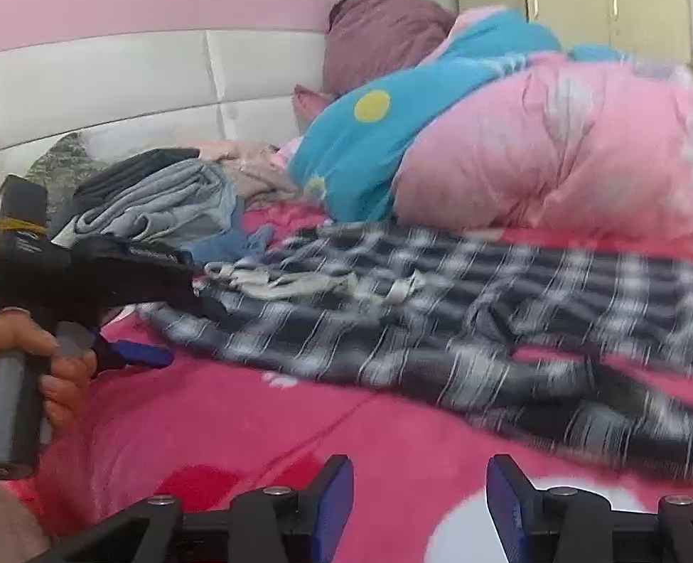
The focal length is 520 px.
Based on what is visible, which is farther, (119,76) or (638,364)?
(119,76)

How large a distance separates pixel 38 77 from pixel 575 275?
100.9 cm

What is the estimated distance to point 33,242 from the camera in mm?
290

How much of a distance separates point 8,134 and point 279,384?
0.847 meters

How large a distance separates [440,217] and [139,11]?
890 mm

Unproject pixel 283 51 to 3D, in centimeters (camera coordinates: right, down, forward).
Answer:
(-19.0, -63.7, 138.3)

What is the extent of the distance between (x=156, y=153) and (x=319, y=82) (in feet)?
2.948

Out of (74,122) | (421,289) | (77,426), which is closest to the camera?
(77,426)

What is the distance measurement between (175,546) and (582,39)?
2.418m

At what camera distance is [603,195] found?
1.884 feet

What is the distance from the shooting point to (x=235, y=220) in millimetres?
753

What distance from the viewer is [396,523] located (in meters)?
0.228

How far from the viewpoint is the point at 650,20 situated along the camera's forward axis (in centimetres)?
179.6

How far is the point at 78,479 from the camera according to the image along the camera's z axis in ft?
1.014

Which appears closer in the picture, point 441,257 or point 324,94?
point 441,257

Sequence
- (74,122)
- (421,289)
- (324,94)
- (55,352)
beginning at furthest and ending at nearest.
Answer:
(324,94)
(74,122)
(421,289)
(55,352)

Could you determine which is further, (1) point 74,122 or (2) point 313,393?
(1) point 74,122

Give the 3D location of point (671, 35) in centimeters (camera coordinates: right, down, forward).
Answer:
(130.2, -108.4, 177.0)

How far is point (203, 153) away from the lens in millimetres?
980

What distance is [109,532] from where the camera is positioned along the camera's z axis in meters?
0.078

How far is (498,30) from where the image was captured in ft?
3.157

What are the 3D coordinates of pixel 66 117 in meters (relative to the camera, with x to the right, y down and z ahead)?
(-0.567, -0.336, 0.932)

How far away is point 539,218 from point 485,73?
0.244 m
